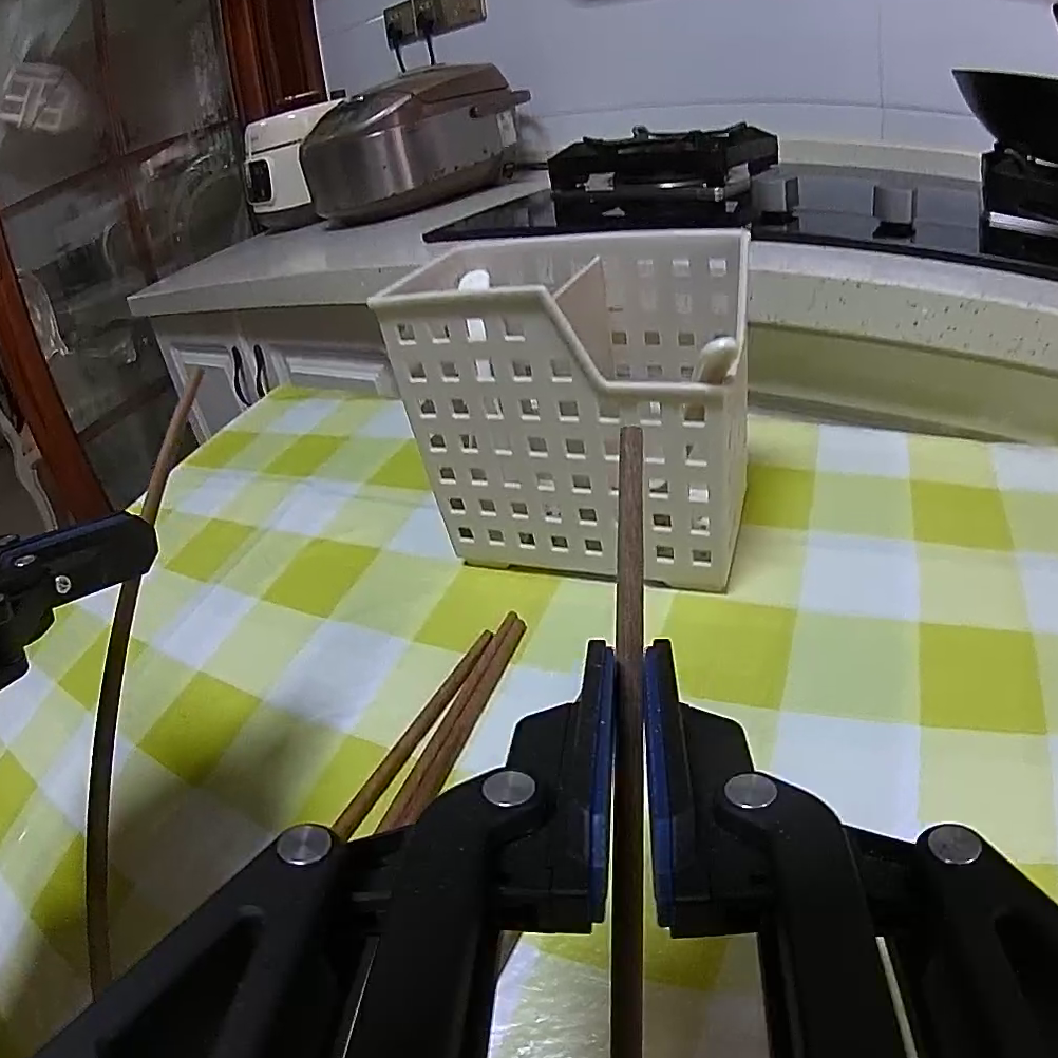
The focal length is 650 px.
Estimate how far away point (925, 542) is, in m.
0.311
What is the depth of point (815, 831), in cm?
7.1
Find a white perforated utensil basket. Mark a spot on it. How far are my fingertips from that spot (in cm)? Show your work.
Where the fingertips would meet: pixel (633, 685), depth ≈ 12.9 cm
White perforated utensil basket: pixel (569, 440), depth ≈ 26.8 cm
Forward = object depth - fingertip depth = 26.8 - 12.9 = 13.9 cm
Right of the fingertips ≈ -2.5 cm
Down from the fingertips ≈ -6.3 cm
Straight-line distance = sqrt(forward^2 + right^2 + down^2) = sqrt(13.9^2 + (-2.5)^2 + (-6.3)^2) = 15.5 cm
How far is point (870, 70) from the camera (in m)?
0.724
